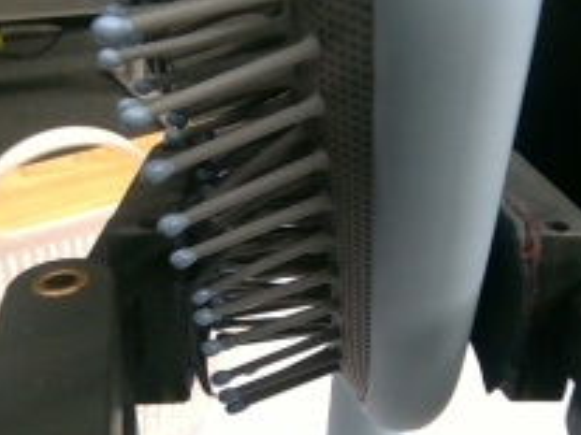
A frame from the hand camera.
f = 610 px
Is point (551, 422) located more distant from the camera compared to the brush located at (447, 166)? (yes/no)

yes

